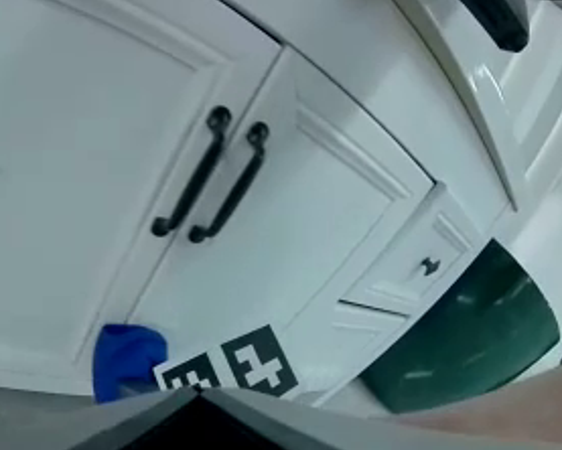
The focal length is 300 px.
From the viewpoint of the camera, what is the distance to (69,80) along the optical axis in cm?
16.2

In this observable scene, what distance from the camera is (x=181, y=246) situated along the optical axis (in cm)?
28.1

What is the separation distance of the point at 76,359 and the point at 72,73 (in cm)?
32.0

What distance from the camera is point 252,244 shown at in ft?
1.061

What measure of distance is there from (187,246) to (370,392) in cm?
121.5

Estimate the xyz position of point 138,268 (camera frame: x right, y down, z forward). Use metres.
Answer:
(-0.136, 0.042, 0.271)

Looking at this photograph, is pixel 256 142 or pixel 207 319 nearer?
pixel 256 142

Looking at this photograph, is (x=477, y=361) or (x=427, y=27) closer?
(x=427, y=27)

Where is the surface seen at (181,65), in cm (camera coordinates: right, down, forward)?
(-6.6, -11.5, 19.6)

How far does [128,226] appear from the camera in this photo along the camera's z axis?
0.796 feet

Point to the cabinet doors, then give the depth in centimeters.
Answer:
[43,155], 17.7 centimeters

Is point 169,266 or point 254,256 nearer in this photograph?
point 169,266

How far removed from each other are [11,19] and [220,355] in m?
0.260

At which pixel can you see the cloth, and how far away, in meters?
(128, 357), 0.277 meters

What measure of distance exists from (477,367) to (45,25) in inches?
65.99

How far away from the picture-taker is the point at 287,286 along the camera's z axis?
1.292 ft

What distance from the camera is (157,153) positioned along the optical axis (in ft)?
0.727

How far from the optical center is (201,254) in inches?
11.74

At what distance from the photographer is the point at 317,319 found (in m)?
0.477
